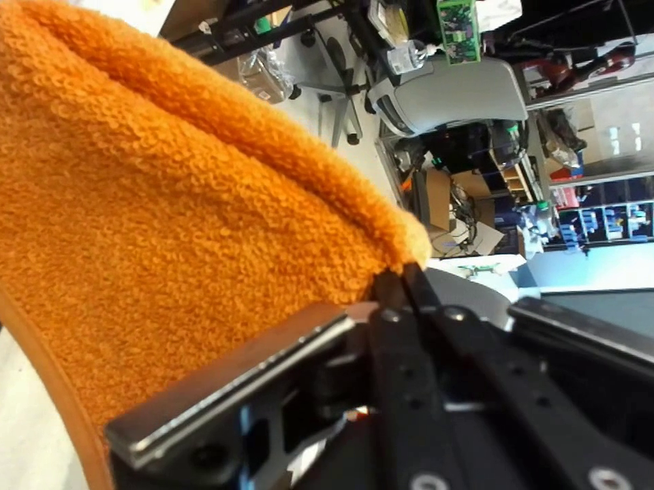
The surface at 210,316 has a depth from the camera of 16 centimetres.
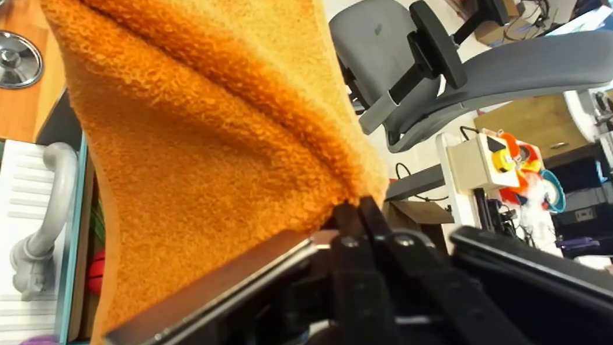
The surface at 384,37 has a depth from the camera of 133 centimetres.
